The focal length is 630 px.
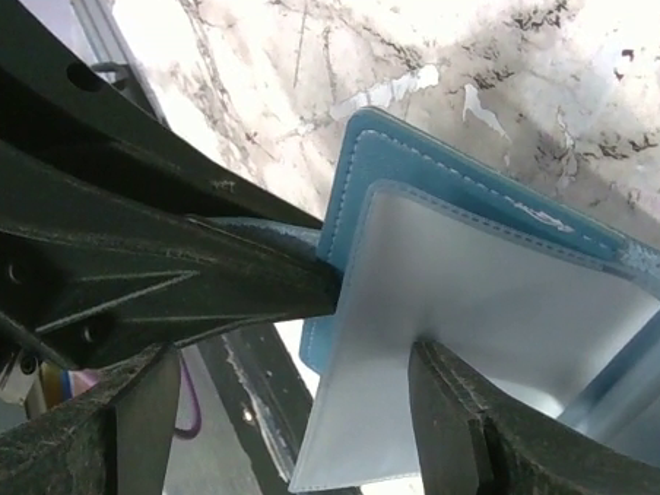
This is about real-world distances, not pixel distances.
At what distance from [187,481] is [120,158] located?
51.4 cm

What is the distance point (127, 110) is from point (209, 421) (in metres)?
0.362

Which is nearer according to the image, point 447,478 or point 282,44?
point 447,478

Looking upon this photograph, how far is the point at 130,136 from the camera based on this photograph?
0.507 ft

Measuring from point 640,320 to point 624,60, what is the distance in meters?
0.052

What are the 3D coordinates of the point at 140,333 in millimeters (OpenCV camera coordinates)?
(-53, 24, 177)

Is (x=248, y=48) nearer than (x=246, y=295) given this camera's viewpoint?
No

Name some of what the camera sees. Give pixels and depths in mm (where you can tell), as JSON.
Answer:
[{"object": "holder", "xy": [577, 234], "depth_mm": 126}, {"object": "pale clear inner sleeve", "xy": [460, 285]}]

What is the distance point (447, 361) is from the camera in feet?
0.410

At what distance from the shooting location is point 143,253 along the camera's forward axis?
146mm

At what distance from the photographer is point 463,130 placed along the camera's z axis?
0.561 feet

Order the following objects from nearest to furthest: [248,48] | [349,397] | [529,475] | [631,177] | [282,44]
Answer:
[529,475] < [631,177] < [349,397] < [282,44] < [248,48]

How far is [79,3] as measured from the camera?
1.984ft

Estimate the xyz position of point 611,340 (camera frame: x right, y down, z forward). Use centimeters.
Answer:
(6.0, 2.0, 13.5)

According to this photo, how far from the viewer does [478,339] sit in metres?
0.142

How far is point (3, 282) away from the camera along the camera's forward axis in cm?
15.3

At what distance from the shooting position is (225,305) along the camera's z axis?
163mm

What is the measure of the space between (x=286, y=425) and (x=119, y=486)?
0.242 meters
